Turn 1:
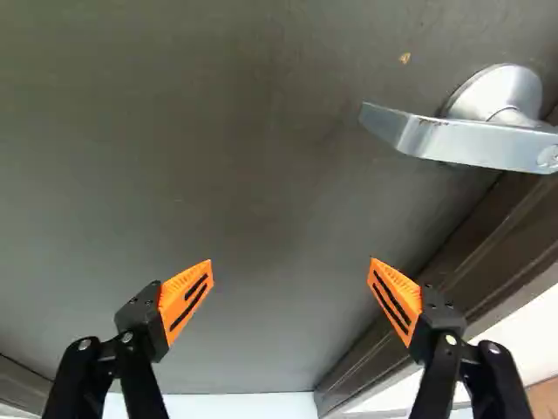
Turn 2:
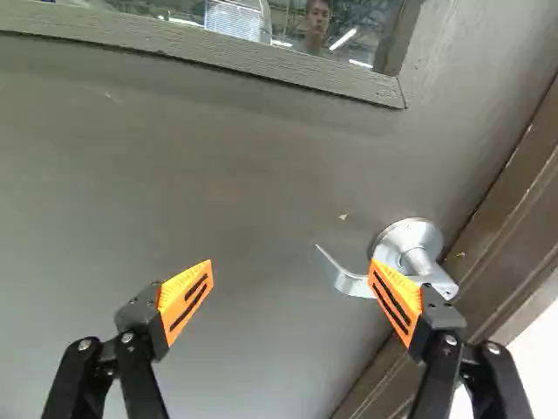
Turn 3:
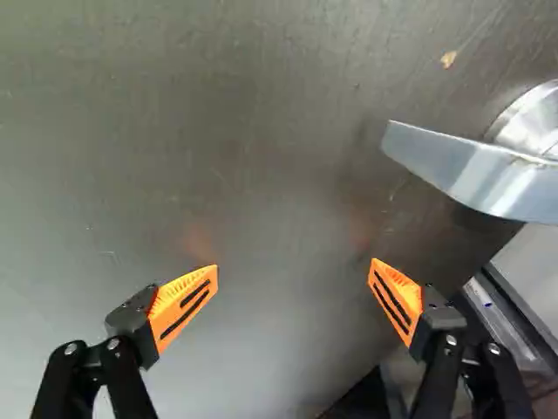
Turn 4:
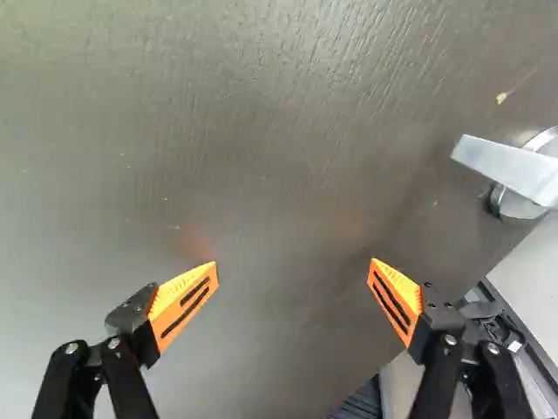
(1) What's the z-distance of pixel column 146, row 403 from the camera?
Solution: 2.9 in
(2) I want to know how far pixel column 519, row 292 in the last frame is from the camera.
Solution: 20.7 in
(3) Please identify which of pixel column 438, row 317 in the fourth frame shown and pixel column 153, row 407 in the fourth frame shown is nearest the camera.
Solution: pixel column 153, row 407 in the fourth frame shown
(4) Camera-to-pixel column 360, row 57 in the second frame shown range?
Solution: 7.0 in
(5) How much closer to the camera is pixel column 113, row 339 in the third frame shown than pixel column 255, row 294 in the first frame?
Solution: 9.8 in
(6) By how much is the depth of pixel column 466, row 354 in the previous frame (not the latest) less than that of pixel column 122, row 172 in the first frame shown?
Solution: 4.0 in
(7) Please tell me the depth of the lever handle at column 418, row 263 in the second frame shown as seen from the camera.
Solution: 8.8 in
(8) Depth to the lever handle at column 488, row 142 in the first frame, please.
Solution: 4.8 in
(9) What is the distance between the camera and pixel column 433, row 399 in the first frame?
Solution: 3.1 in
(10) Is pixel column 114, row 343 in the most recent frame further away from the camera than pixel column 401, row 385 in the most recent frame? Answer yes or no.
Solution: no
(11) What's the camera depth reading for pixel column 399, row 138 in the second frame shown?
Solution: 7.8 in
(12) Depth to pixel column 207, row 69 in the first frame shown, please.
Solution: 6.0 in
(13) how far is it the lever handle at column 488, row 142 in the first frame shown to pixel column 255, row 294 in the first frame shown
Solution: 13.1 in
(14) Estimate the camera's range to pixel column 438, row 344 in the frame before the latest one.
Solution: 3.9 in
